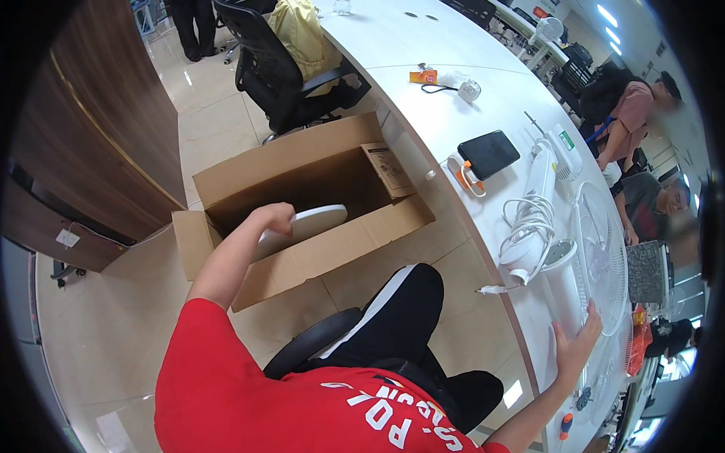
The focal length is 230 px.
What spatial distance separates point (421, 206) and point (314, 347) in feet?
1.537

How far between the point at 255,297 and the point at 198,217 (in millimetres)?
284

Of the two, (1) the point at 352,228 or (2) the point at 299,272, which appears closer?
(2) the point at 299,272

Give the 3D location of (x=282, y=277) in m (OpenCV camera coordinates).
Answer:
(-0.191, 0.121, 0.529)

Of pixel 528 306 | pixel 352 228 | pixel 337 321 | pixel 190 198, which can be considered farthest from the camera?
pixel 190 198

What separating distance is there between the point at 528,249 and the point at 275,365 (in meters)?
0.542

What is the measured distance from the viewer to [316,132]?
0.629m

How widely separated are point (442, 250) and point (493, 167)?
86.9 centimetres

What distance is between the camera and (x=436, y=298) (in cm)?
61.5

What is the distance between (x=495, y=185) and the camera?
16.26 inches

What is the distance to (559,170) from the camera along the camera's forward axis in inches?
17.10

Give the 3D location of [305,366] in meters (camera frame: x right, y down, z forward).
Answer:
(-0.122, 0.302, 0.427)

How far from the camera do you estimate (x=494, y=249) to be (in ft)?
1.225

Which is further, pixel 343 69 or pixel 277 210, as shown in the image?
pixel 343 69

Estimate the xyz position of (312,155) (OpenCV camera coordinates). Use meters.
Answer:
(-0.142, -0.204, 0.642)

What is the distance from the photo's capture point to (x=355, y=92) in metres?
0.855

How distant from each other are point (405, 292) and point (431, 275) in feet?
0.375

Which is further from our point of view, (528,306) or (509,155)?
(509,155)

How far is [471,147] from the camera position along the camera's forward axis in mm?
375

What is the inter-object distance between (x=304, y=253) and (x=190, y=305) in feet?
1.062

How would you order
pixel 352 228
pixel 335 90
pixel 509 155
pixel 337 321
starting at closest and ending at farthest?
1. pixel 509 155
2. pixel 337 321
3. pixel 352 228
4. pixel 335 90

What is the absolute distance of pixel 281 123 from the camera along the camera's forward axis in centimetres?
75.2

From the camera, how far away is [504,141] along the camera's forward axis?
413 millimetres
